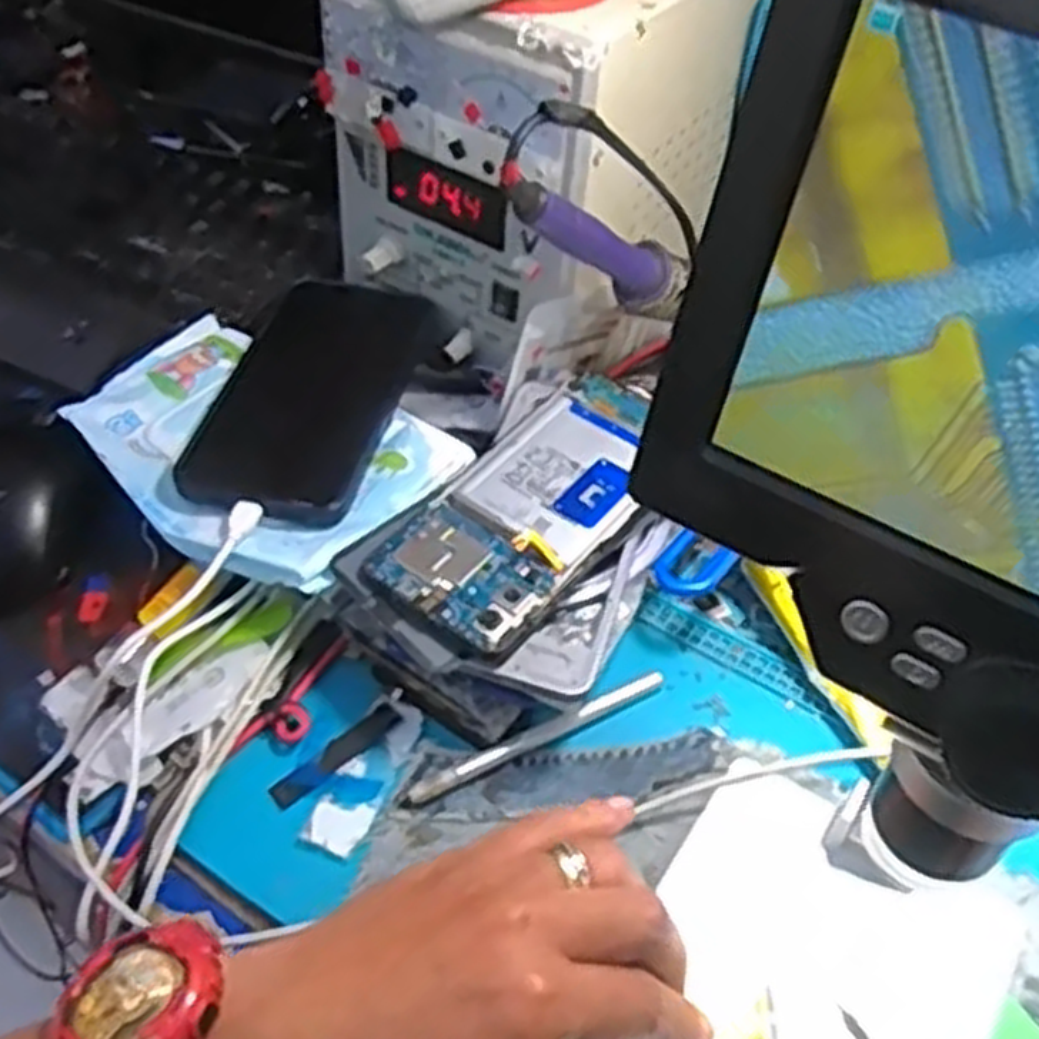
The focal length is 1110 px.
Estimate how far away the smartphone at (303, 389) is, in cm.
53.0
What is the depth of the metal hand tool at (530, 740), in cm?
45.9
